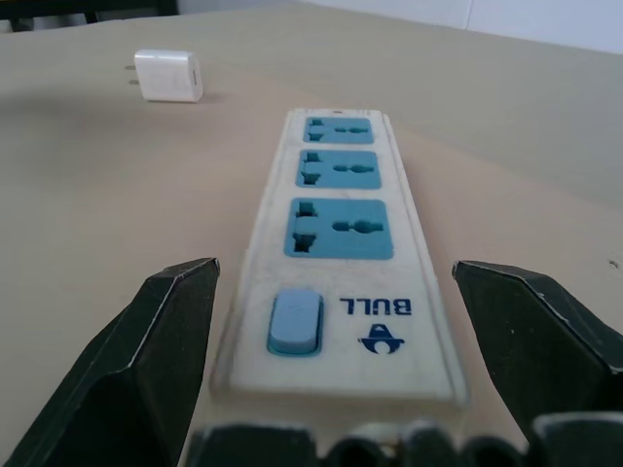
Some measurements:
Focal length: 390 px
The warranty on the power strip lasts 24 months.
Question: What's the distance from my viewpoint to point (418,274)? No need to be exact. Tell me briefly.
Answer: Point (418,274) is at a depth of 10 centimetres.

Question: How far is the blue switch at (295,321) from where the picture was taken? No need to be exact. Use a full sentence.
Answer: Relative to the camera, the blue switch at (295,321) sits at a depth of 8 centimetres.

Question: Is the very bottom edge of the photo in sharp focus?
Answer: No, the parts along the very bottom edge look blurry.

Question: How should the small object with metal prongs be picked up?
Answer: Grip its plastic body, not the prongs.

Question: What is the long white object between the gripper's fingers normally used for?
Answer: It is normally used to supply power to several electrical devices from one wall outlet.

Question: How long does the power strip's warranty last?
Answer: The power strip's warranty lasts 24 months.

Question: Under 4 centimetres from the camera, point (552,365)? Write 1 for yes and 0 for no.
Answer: 0

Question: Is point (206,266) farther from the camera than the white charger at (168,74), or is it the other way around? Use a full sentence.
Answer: Of point (206,266) and the white charger at (168,74), the more distant from the viewpoint is the white charger at (168,74).

